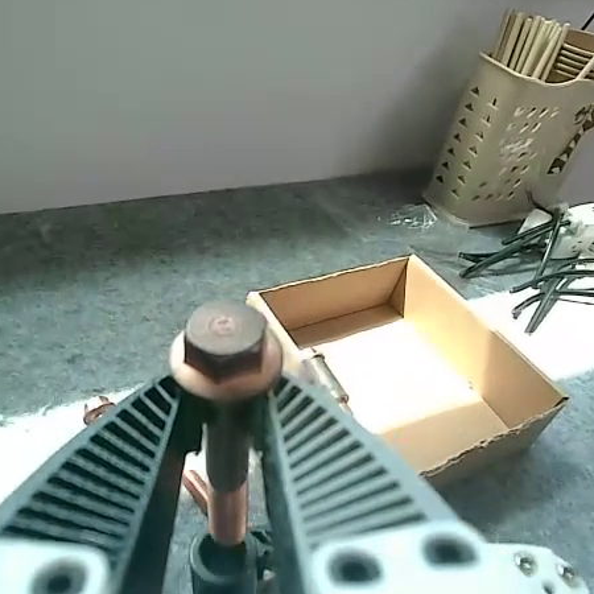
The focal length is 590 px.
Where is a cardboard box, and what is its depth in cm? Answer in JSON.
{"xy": [434, 382], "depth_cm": 42.9}
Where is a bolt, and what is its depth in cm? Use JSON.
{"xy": [226, 331], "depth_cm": 11.5}
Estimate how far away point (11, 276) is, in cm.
44.1
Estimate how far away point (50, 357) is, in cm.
38.8
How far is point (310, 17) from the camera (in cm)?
50.6
